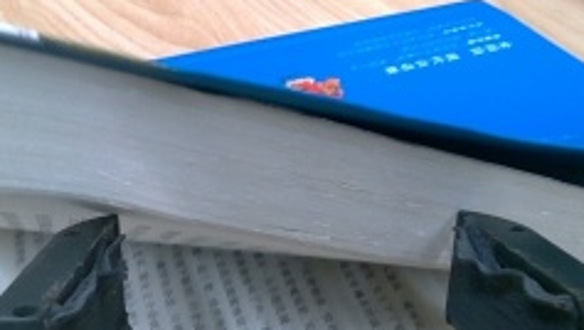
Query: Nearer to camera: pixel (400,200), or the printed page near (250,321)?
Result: Pixel (400,200).
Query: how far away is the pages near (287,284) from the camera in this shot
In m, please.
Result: 0.186 metres.
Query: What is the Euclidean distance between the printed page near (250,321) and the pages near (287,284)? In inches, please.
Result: 0.7 inches.
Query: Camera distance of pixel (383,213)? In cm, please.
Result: 10.7 centimetres.
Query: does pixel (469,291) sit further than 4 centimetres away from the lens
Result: Yes.
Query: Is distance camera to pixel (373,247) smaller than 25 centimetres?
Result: Yes.
